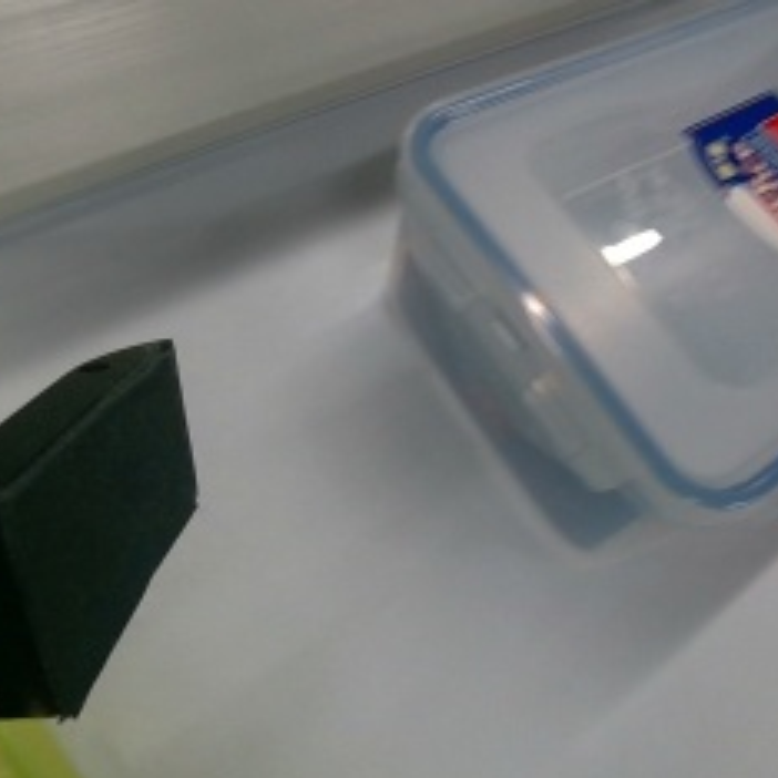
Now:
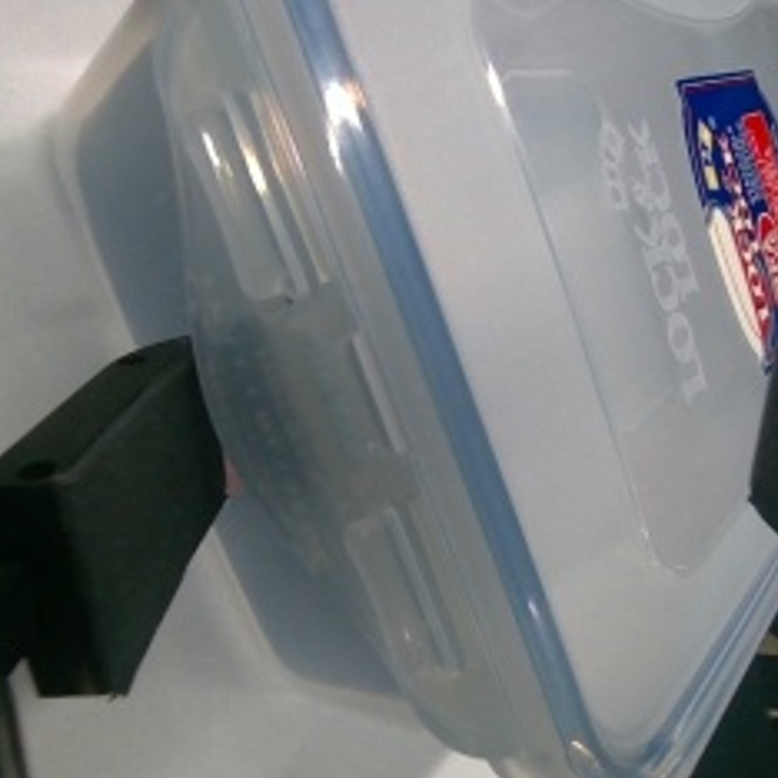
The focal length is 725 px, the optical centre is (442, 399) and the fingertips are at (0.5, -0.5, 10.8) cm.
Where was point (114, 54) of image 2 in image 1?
[398, 254]
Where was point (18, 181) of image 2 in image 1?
[375, 320]
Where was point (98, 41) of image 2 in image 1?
[394, 248]
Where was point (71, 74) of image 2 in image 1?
[385, 268]
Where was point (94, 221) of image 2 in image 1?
[411, 322]
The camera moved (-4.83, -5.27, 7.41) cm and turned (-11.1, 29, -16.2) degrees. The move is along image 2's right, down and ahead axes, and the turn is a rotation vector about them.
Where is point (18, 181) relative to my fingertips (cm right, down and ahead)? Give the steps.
Same point in image 1: (375, 320)
Lens distortion: small
Corrected for the turn = (375, 320) rotated by (11.1, -29, 16.2) degrees = (-4, 60)
Disparity in y = 60 − 181 = -121 px
Pixels from centre = 60 − 399 = -339 px
Depth = (focal length × move down − pixels from centre × move ahead) / disparity = (725 × (-5.27) − (-339) × 7.41) / (-121) = (-3820.75 − (-2511.99)) / (-121) = -1308.76 / (-121) = 10.8 cm
Right of the camera = (x − centre x) × depth / focal length = (18 − 442) × 10.8 / 725 = -6.3 cm
Down from the camera = (y − centre y) × depth / focal length = (181 − 399) × 10.8 / 725 = -3.2 cm
Offset = (right, down, depth) − fingertips = (-6.3, -3.2, 10.8) − (0.5, -0.5, 10.8) = (-6.8, -2.7, 0.0) cm
Between the fingers? no
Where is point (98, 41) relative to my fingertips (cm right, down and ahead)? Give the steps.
Same point in image 1: (394, 248)
Lens distortion: small
Corrected for the turn = (394, 248) rotated by (11.1, -29, 16.2) degrees = (45, -19)
Disparity in y = -19 − 41 = -60 px
Pixels from centre = -19 − 399 = -418 px
Depth = (focal length × move down − pixels from centre × move ahead) / disparity = (725 × (-5.27) − (-418) × 7.41) / (-60) = (-3820.75 − (-3097.38)) / (-60) = -723.37 / (-60) = 12.1 cm
Right of the camera = (x − centre x) × depth / focal length = (98 − 442) × 12.1 / 725 = -5.7 cm
Down from the camera = (y − centre y) × depth / focal length = (41 − 399) × 12.1 / 725 = -6.0 cm
Offset = (right, down, depth) − fingertips = (-5.7, -6.0, 12.1) − (0.5, -0.5, 10.8) = (-6.2, -5.5, 1.3) cm
Between the fingers? no
